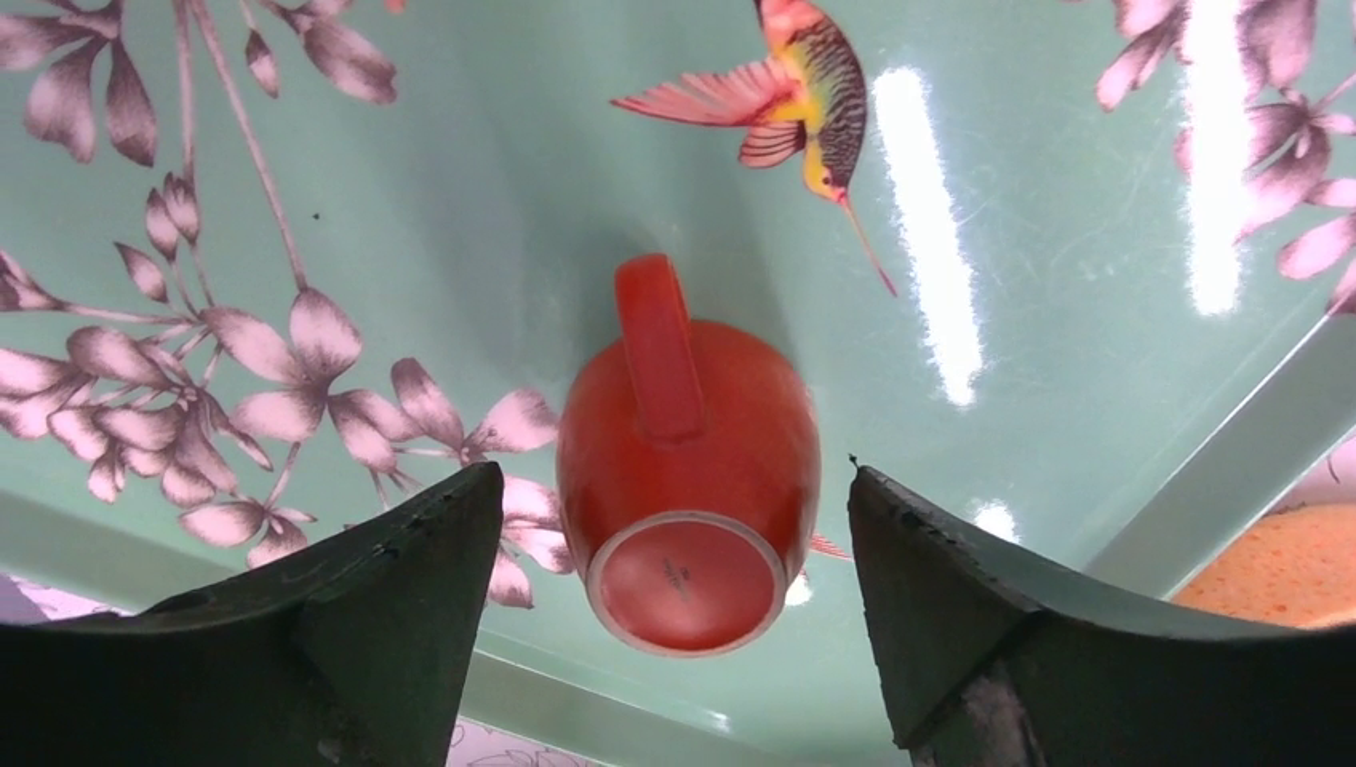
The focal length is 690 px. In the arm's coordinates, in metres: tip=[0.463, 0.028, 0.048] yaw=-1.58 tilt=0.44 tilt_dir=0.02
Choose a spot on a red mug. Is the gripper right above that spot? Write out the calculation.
Red mug: pixel (689, 435)
Spot straight below the gripper: (671, 477)
Offset right in the image ~ 0.004 m
Offset up in the image ~ 0.018 m
Image right, in the arm's axes = (cos(yaw), sin(yaw)) = (cos(-1.58), sin(-1.58)) = (-0.009, -1.000)
Image up, in the arm's axes = (-sin(yaw), cos(yaw)) = (1.000, -0.009)
Move = offset right * image right + offset up * image up = 0.004 * (-0.009, -1.000) + 0.018 * (1.000, -0.009) = (0.018, -0.004) m
Goal = tip + move = (0.463, 0.028) + (0.018, -0.004) = (0.481, 0.024) m
Length of the move = sqrt(0.018**2 + (-0.004)**2) = 0.018 m
Lined up (within 0.02 m)? 0.018 < 0.02, so yes
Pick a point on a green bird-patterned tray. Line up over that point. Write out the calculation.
Green bird-patterned tray: pixel (1005, 200)
Spot straight below the gripper: (671, 477)
Offset right in the image ~ 0.072 m
Offset up in the image ~ 0.055 m
Image right, in the arm's axes = (cos(yaw), sin(yaw)) = (cos(-1.58), sin(-1.58)) = (-0.009, -1.000)
Image up, in the arm's axes = (-sin(yaw), cos(yaw)) = (1.000, -0.009)
Move = offset right * image right + offset up * image up = 0.072 * (-0.009, -1.000) + 0.055 * (1.000, -0.009) = (0.054, -0.072) m
Goal = tip + move = (0.463, 0.028) + (0.054, -0.072) = (0.517, -0.044) m
Length of the move = sqrt(0.054**2 + (-0.072)**2) = 0.090 m
Already lined up (within 0.02 m)? 0.090 >= 0.02, so no
